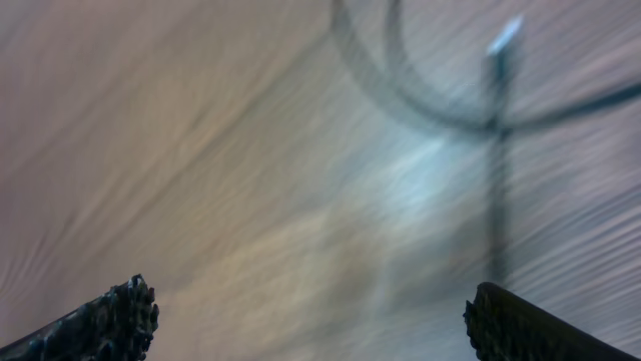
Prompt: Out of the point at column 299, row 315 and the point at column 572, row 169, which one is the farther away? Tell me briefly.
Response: The farther one is the point at column 299, row 315.

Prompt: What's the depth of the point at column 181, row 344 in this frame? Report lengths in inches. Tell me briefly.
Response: The depth is 10.6 inches.

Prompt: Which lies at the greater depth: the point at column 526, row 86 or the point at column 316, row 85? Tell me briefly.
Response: That would be the point at column 316, row 85.

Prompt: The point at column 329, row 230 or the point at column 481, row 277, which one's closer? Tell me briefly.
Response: The point at column 481, row 277 sits closer.

